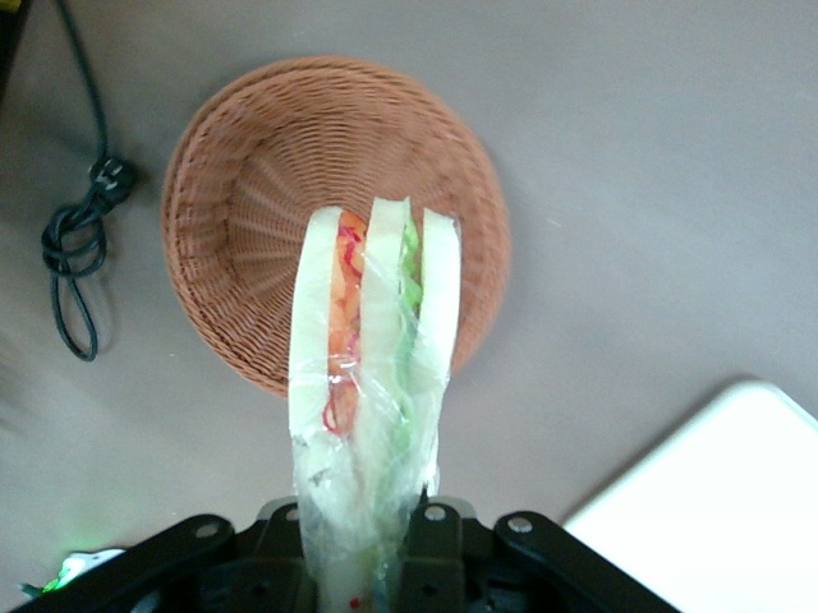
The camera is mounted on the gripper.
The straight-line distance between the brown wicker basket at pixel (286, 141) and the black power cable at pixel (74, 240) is 249 millimeters.
